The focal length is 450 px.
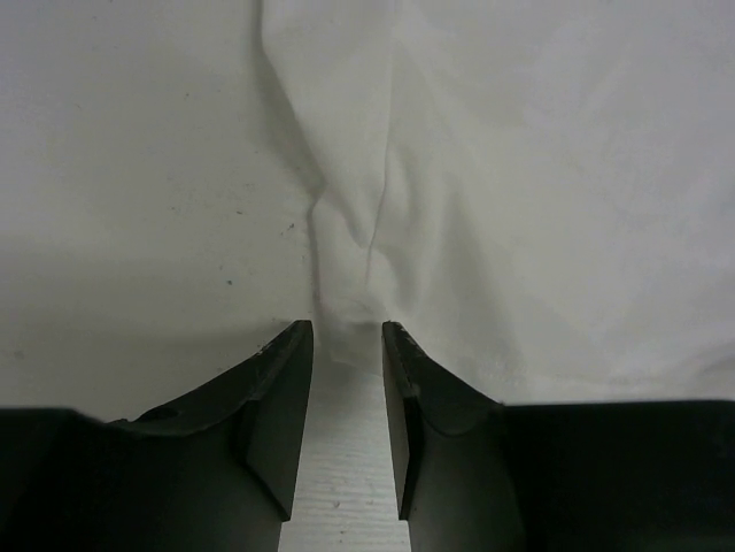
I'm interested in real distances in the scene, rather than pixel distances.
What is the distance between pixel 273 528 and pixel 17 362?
0.102m

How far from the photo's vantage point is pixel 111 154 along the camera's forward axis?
0.143m

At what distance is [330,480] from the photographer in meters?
0.160

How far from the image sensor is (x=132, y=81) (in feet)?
0.472

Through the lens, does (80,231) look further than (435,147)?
No

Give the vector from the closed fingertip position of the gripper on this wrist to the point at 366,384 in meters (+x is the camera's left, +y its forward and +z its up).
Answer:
(-0.008, 0.013, -0.020)

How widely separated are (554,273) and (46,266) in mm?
180

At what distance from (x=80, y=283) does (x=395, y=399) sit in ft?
0.354

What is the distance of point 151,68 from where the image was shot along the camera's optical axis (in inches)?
5.70

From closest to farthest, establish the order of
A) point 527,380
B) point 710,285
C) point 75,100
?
point 75,100 → point 527,380 → point 710,285

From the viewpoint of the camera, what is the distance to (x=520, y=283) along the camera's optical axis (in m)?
0.174

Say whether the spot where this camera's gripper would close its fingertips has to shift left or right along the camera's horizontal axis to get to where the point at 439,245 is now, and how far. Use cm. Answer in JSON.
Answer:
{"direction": "right", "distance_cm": 3.4}

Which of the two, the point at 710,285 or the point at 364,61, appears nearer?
the point at 364,61

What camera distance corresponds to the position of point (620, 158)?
18.3 centimetres

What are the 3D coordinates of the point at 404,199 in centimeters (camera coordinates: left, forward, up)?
(-1.6, 16.0, 3.0)

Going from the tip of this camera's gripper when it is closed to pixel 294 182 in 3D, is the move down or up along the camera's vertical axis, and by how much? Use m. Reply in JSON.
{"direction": "up", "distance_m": 0.051}

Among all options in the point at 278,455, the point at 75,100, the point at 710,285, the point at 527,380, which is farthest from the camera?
the point at 710,285

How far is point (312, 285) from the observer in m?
0.157

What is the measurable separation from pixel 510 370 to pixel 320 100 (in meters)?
0.122

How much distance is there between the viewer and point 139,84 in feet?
0.473

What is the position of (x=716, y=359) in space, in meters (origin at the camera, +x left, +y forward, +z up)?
(-0.158, 0.196, -0.034)

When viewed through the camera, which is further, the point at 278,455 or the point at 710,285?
the point at 710,285

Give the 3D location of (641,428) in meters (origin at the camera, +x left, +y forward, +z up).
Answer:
(-0.021, 0.032, -0.011)

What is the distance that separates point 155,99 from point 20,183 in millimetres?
49

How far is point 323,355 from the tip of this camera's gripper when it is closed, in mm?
15

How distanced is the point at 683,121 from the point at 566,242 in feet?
0.256

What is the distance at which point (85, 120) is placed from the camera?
0.141 meters
